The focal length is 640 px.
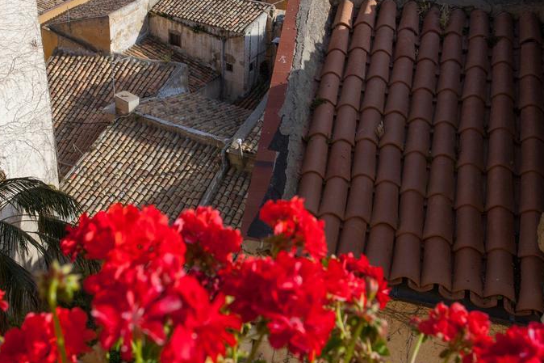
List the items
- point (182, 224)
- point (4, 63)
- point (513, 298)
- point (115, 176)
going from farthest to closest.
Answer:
point (115, 176), point (4, 63), point (513, 298), point (182, 224)

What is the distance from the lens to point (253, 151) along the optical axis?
45.2ft

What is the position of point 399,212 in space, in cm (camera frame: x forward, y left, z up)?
(518, -102, -25)

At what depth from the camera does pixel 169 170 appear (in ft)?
47.4

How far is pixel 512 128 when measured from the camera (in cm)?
562

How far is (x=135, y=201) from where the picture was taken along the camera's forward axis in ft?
45.3

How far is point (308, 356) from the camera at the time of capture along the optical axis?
249 cm

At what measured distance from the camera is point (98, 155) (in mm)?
15160

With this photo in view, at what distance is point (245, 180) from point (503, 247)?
30.4 feet

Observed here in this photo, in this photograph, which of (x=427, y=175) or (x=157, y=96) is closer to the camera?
(x=427, y=175)

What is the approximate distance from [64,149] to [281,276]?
52.5 feet

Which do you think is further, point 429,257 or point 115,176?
point 115,176

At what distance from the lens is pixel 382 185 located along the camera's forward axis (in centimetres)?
531

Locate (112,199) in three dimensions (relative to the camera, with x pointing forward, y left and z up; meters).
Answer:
(14.10, 3.55, -0.40)

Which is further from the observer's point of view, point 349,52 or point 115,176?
point 115,176

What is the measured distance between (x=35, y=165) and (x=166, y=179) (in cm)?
323

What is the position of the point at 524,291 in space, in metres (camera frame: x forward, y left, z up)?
(4.64, -1.79, -0.78)

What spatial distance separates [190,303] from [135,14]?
834 inches

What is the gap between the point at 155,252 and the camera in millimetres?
2118

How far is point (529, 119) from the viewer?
18.4 feet

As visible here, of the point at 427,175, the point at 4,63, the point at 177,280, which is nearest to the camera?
the point at 177,280

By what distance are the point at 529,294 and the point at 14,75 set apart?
29.6ft

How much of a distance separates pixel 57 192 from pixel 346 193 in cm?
401
